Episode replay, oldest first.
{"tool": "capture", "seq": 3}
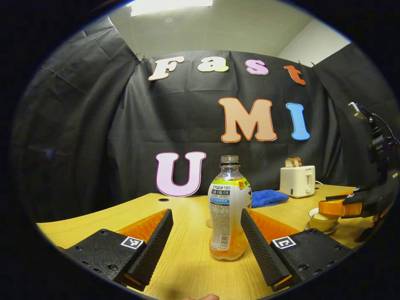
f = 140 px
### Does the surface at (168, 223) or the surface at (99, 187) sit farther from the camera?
the surface at (99, 187)

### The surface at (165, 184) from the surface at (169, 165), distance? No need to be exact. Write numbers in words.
one hundred twenty-six millimetres

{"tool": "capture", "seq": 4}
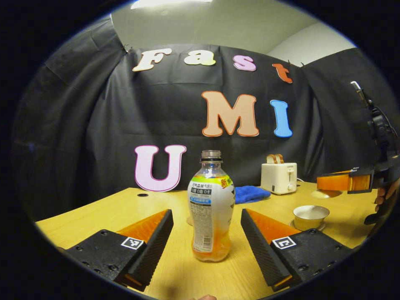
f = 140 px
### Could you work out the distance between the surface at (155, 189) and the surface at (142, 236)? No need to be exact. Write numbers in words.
six hundred thirty-seven millimetres

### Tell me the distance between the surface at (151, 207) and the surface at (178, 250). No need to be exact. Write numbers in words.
two hundred eighty millimetres

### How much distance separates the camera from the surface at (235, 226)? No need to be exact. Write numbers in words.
two hundred sixty-seven millimetres

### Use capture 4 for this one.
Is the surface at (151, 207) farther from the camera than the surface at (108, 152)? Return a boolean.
false

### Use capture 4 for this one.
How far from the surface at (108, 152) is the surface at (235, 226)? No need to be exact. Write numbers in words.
seven hundred sixty-three millimetres

